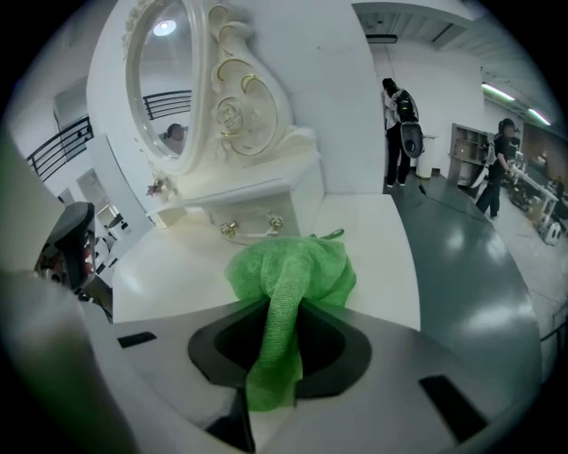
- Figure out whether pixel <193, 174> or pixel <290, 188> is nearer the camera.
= pixel <290, 188>
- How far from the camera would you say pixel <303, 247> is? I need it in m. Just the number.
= 0.113
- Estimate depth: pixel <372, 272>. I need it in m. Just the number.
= 0.115
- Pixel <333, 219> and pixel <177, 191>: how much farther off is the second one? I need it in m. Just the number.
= 0.246
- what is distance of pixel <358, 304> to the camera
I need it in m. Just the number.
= 0.098
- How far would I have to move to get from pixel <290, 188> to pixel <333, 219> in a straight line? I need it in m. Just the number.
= 0.110
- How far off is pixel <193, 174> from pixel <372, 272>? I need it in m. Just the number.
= 0.466
